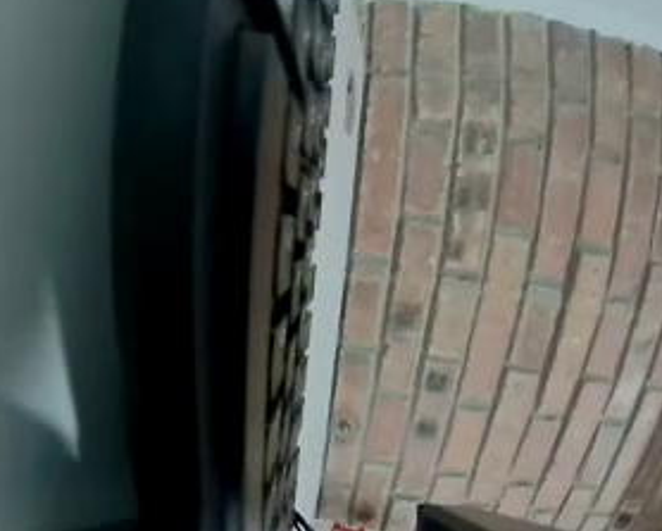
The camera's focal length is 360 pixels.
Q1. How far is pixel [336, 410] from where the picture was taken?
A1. Somewhere near 20.4 inches.

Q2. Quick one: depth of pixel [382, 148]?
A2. Looks like 18.9 inches.

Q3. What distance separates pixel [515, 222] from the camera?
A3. The depth is 18.3 inches.

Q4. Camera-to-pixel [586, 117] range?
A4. I'd say 17.3 inches.

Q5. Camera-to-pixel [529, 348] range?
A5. Roughly 18.6 inches.

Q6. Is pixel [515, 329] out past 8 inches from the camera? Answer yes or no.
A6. yes

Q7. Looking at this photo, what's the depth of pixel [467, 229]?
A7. Estimated at 18.6 inches.

